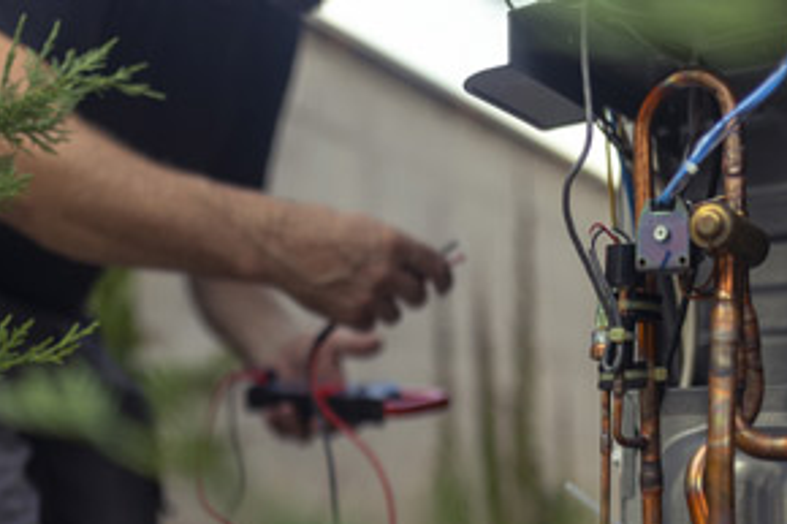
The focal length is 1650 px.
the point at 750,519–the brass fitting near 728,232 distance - 191 mm
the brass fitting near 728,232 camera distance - 992 mm
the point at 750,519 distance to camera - 1059 mm
